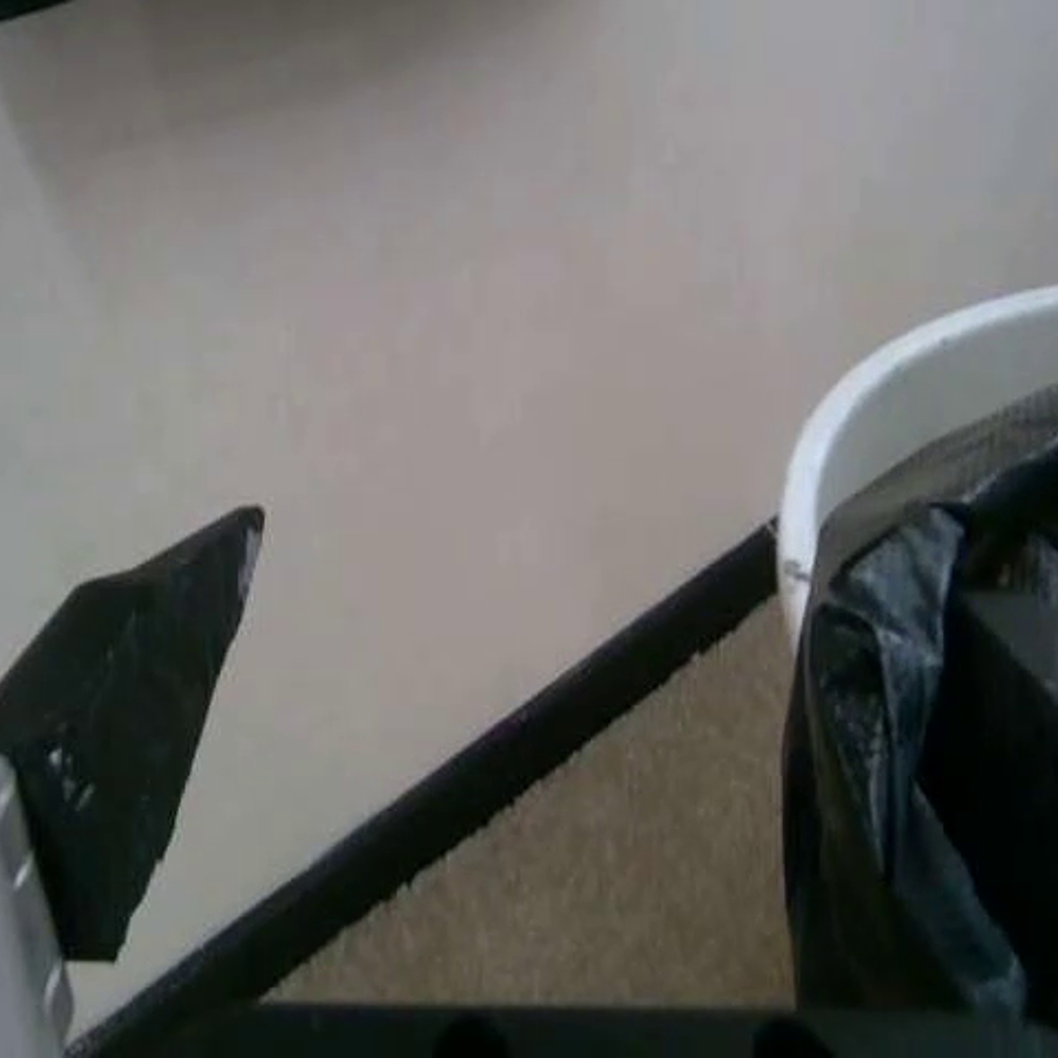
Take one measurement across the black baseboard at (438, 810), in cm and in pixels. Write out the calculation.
True span: about 4.6 cm
Edges: (419, 785), (459, 838)
Span in pixels = sqrt((459 - 419)^2 + (838 - 785)^2) = 66 px
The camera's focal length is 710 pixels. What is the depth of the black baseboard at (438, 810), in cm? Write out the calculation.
Depth = focal length * true span / span in pixels = 710 * 4.6 / 66 = 49.5 cm
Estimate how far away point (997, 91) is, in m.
0.55
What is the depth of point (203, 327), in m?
0.32
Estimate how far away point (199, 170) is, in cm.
29.6
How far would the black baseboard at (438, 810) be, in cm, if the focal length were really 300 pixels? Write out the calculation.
Depth = focal length * true span / span in pixels = 300 * 4.6 / 66 = 20.9 cm
